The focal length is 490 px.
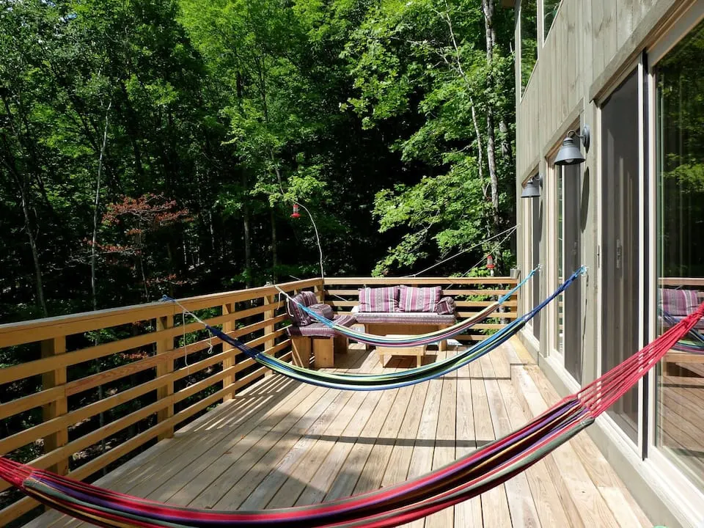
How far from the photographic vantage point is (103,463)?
254cm

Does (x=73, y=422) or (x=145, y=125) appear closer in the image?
(x=73, y=422)

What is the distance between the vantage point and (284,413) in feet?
11.9

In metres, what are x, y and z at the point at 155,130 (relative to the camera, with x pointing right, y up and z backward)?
(-5.30, 3.60, -13.12)

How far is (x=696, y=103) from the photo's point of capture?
1605 mm

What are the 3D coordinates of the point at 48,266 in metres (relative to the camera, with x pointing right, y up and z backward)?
(-7.19, -0.06, -11.53)

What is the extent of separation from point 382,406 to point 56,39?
1199 cm

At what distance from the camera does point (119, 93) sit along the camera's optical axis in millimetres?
12305

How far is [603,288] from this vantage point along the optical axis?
8.70ft

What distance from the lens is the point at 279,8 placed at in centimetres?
1198

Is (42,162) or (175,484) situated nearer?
(175,484)

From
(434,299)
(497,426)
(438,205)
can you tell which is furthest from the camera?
(438,205)

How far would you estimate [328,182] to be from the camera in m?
14.1

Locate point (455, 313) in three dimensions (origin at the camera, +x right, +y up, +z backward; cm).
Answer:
(123, -59, -583)

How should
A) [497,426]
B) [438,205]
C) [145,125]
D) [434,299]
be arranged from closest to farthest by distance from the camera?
[497,426]
[434,299]
[438,205]
[145,125]

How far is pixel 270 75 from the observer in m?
12.3

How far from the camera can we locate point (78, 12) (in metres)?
11.2

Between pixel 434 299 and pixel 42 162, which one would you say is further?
pixel 42 162

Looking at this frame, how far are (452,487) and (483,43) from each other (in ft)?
35.9

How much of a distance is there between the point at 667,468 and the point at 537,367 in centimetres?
288

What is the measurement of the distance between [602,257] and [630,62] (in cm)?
99

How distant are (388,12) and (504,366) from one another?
8150 mm

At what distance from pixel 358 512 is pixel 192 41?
13194mm
